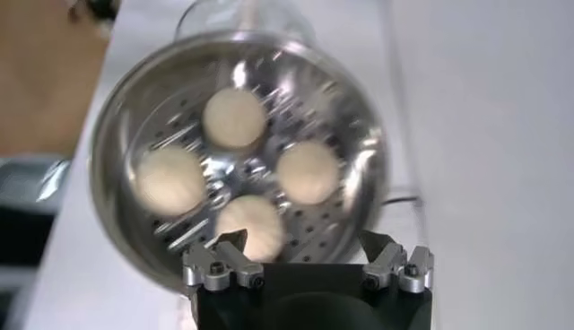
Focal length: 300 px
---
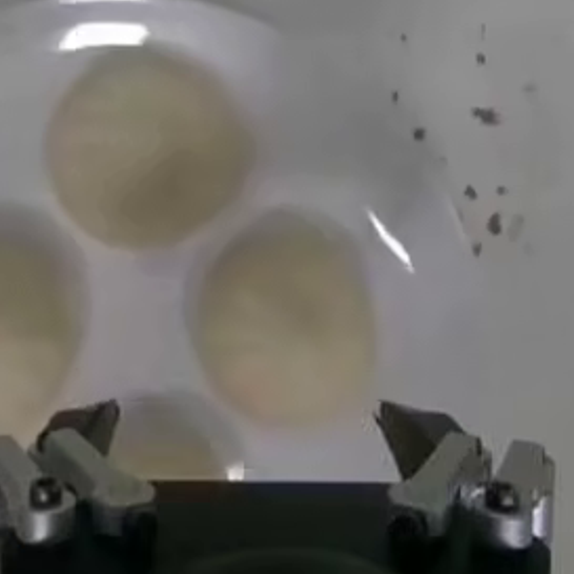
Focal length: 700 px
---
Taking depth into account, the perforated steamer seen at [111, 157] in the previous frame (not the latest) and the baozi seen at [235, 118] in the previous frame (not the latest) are 13.8 cm apart.
